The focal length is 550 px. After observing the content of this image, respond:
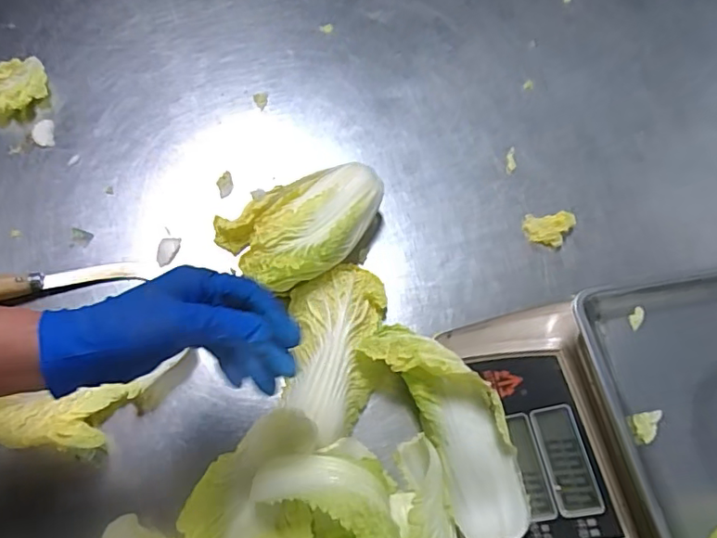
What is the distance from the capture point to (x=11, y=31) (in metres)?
0.640

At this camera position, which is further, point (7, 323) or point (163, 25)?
point (163, 25)

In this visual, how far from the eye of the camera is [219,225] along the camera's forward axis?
535mm

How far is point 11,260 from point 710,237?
0.680m

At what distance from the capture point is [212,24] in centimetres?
67.1

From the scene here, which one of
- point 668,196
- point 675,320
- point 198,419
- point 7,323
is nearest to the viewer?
point 7,323

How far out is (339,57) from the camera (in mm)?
658

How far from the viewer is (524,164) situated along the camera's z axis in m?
0.610

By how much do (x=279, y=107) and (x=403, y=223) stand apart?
200 mm

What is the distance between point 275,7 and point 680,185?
0.497m

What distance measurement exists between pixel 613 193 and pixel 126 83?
54.6 cm

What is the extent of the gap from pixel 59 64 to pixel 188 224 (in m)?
0.279

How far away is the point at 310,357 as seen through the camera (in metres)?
0.474

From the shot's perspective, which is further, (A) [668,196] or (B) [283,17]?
(B) [283,17]

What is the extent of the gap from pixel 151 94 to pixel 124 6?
14.6 cm

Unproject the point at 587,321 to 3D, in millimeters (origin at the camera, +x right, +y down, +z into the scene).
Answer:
(161, 38, 422)

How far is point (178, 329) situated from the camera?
303 millimetres

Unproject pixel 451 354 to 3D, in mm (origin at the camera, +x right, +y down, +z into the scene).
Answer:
(72, 69, 457)

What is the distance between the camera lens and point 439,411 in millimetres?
454

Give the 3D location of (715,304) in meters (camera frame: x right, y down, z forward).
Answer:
(0.245, 0.025, 0.423)

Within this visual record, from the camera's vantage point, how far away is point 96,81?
2.000ft

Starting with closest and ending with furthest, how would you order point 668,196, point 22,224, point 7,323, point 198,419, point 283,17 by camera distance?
point 7,323 < point 198,419 < point 22,224 < point 668,196 < point 283,17

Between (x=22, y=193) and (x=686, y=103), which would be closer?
(x=22, y=193)
